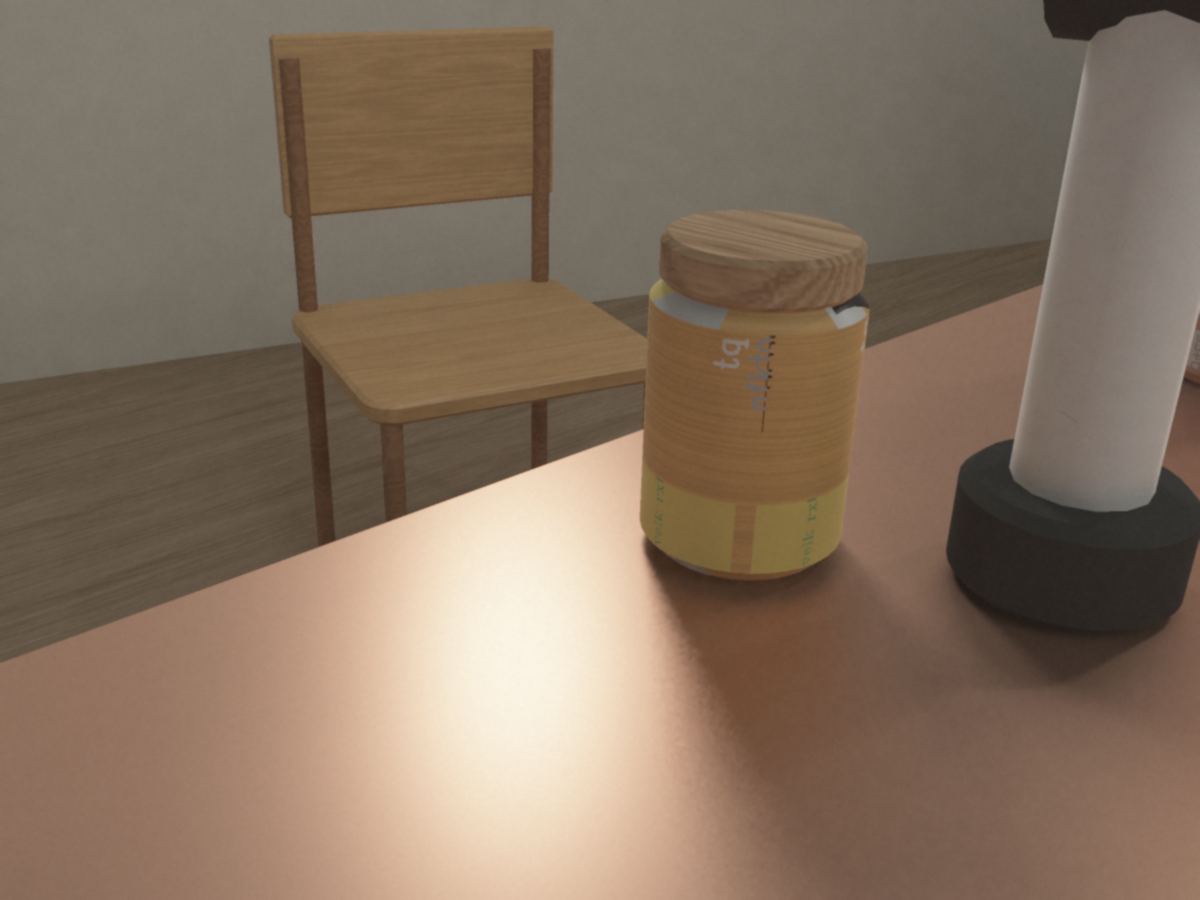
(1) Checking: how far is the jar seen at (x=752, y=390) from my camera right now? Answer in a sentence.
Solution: The depth is 35.0 centimetres.
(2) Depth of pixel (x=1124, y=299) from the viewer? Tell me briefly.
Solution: Close to 33.0 centimetres.
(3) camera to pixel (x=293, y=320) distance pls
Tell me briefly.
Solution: Somewhere near 180.2 centimetres.
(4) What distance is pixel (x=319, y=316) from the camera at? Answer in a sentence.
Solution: I'd say 180.5 centimetres.
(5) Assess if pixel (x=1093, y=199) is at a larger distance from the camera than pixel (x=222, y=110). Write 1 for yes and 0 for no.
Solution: 0
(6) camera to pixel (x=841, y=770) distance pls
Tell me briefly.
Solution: Around 30.3 centimetres.
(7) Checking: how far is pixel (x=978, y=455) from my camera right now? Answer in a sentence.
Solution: It's 38.9 centimetres away.
